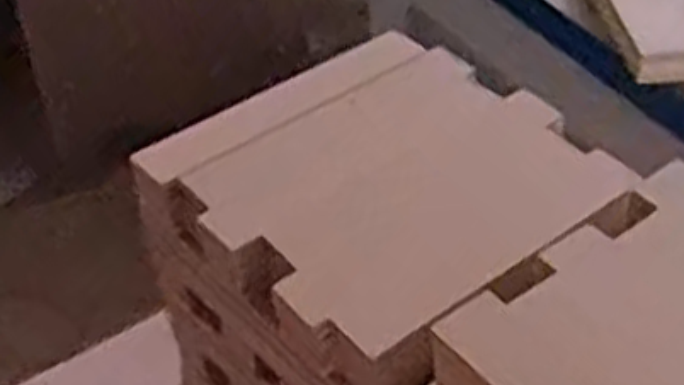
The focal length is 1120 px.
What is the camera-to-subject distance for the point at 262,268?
1.569 ft

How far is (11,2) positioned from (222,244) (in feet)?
5.05

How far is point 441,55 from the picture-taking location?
565 millimetres

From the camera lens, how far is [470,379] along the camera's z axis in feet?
1.31

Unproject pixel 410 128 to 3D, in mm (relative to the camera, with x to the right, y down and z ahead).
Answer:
(33, -30, 530)

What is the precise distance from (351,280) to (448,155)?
0.09 metres

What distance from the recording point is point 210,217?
0.49 m

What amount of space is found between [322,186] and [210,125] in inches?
2.58

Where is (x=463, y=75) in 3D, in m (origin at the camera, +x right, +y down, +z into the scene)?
(0.060, -0.058, 0.554)

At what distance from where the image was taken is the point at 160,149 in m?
0.52

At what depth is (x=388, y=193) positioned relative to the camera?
0.50 metres

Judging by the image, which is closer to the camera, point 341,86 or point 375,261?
point 375,261

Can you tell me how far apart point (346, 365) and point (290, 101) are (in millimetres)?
147

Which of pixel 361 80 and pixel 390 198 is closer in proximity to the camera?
pixel 390 198

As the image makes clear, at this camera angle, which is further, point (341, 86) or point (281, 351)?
point (341, 86)

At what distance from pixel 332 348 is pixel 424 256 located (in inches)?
2.40

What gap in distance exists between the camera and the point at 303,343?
0.46m

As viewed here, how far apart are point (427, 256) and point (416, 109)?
0.291 feet

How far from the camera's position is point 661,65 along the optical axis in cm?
81.5

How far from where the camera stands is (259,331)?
1.640ft

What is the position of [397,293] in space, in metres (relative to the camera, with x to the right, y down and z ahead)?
(0.023, 0.042, 0.466)
